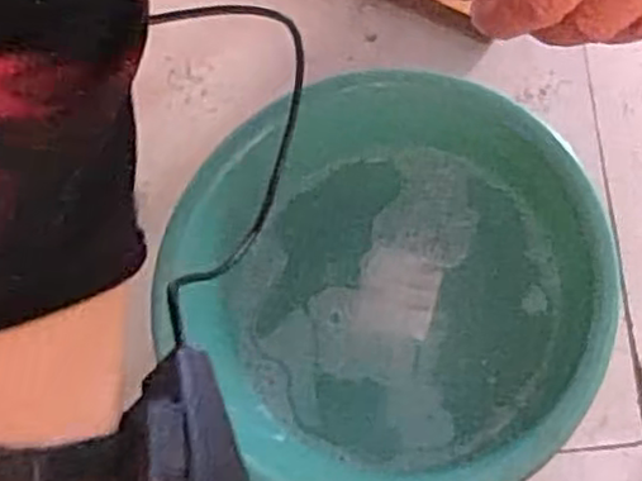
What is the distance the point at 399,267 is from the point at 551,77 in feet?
0.776

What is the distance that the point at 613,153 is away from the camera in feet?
2.385

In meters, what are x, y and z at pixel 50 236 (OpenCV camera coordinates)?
(-0.094, -0.003, 0.323)

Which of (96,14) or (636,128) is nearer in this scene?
(96,14)

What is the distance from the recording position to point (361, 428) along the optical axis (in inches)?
27.06

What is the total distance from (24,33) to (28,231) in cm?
6.9

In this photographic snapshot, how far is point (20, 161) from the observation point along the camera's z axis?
313 mm

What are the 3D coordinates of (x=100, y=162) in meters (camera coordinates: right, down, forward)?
(-0.080, -0.030, 0.332)

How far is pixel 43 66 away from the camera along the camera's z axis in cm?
30.9

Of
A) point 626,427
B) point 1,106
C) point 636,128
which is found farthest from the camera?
point 636,128

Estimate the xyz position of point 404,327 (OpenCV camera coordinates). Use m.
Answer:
(0.072, 0.073, 0.702)

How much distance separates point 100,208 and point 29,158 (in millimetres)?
32

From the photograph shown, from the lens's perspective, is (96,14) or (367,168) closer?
(96,14)

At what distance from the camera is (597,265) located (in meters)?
0.600

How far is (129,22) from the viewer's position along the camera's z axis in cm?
33.6

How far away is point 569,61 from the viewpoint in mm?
757

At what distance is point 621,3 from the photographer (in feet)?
0.706

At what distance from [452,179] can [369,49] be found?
174 millimetres

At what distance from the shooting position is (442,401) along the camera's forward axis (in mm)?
672

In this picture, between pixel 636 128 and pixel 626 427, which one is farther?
pixel 636 128

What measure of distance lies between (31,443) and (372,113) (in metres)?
0.483

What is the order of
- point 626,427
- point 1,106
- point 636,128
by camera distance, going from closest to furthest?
point 1,106 < point 626,427 < point 636,128

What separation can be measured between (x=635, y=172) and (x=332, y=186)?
27.6 cm
